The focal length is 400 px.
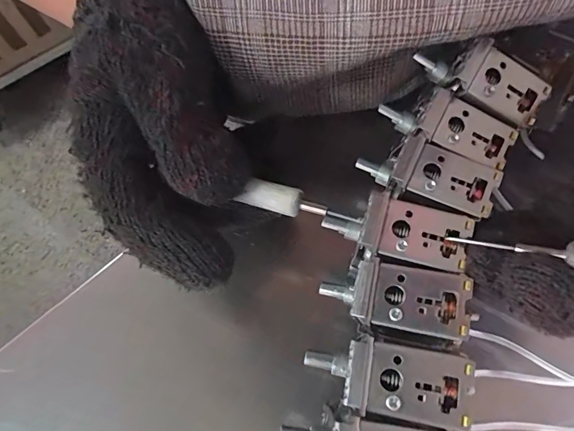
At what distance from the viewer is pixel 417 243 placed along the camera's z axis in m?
0.145

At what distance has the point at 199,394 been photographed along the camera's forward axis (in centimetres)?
104.1

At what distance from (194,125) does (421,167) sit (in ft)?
0.285

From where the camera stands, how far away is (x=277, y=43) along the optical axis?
0.159 metres

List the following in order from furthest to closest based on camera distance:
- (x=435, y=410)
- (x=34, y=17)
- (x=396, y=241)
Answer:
(x=34, y=17) → (x=396, y=241) → (x=435, y=410)

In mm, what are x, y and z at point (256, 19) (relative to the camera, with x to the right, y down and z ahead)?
(-12, -75, 154)

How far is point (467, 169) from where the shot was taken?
154 millimetres

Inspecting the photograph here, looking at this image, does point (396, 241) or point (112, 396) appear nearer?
point (396, 241)

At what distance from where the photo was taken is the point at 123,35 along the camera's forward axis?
5.63 inches

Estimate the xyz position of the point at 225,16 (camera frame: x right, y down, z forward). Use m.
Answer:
(-0.024, -0.077, 0.156)

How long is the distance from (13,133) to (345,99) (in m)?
1.543

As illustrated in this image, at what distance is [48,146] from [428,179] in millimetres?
1577

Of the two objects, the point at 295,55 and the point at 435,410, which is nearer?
the point at 435,410

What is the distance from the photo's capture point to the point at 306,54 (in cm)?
16.1

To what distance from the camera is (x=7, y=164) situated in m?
1.322

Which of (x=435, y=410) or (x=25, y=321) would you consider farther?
(x=25, y=321)

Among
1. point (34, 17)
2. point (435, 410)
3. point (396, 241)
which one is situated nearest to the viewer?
point (435, 410)

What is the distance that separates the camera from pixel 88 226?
1271 mm

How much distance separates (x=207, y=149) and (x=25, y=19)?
1428 millimetres

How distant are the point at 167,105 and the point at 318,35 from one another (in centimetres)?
6.3

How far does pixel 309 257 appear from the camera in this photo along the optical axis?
243 mm

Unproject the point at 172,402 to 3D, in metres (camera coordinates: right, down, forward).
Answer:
(-0.286, 0.469, 1.006)

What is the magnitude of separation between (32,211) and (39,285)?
0.833 feet
